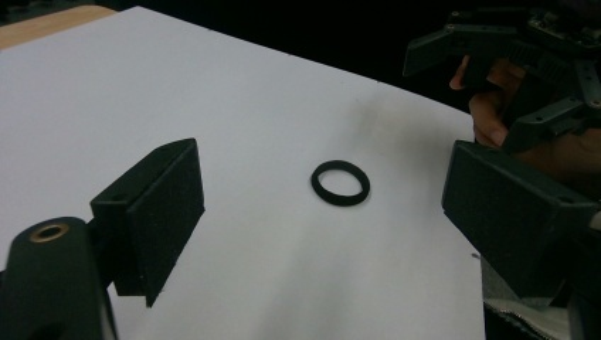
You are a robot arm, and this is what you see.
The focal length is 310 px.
By my estimate, pixel <236, 140> is 28.2 centimetres from the camera.
The scene depth at pixel <573, 102> is 16.9 centimetres.
Of pixel <80, 165> and pixel <223, 272>, the one in front from the camera's view is pixel <223, 272>.
The distance from the camera to pixel <0, 109> is 26.7 centimetres.
